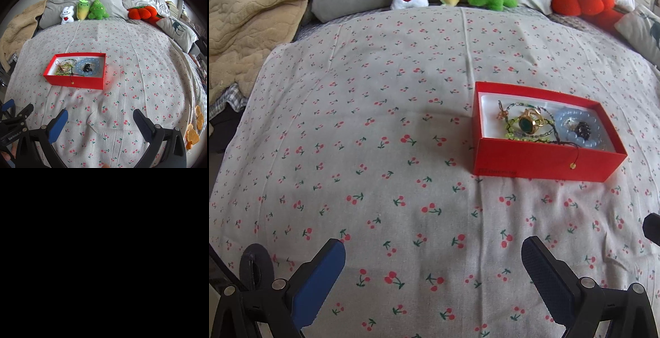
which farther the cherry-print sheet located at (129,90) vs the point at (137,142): The cherry-print sheet located at (129,90)
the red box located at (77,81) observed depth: 19.9cm
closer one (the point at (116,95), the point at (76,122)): The point at (76,122)
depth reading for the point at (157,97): 20.3cm
